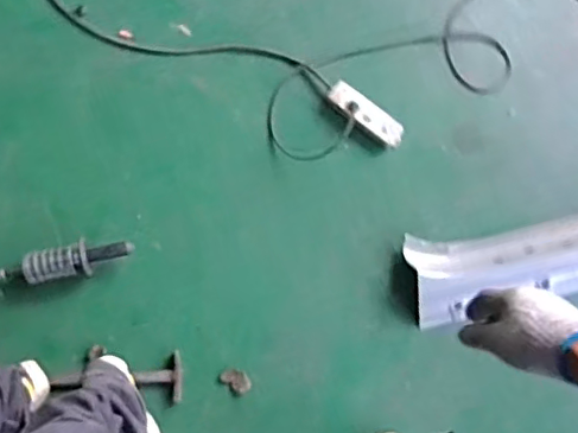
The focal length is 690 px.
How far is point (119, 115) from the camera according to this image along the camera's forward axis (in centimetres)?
150.4

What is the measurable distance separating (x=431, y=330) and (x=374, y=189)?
1.024ft

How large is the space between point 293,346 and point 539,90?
77.2 centimetres

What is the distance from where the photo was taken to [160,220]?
143.0 cm

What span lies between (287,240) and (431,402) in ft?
1.435

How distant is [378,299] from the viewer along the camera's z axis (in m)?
1.406

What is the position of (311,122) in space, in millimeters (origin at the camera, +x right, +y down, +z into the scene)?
(46, -200, 1489)

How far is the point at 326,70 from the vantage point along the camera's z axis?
1521mm

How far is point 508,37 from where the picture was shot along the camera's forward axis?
154.4 cm

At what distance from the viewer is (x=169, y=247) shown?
1.413 m

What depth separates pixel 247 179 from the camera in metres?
1.440

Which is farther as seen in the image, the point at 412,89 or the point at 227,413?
the point at 412,89

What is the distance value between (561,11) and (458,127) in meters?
0.360

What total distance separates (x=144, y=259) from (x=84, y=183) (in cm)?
22.5

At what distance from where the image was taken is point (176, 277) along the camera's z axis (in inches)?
55.26

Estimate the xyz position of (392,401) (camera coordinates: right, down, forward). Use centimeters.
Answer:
(20.6, 37.3, 138.8)

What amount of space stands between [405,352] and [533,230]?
365mm

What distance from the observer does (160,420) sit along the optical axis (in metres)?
1.355

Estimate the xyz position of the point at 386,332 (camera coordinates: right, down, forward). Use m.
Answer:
(0.195, 0.237, 1.402)

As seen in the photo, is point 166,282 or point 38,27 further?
point 38,27
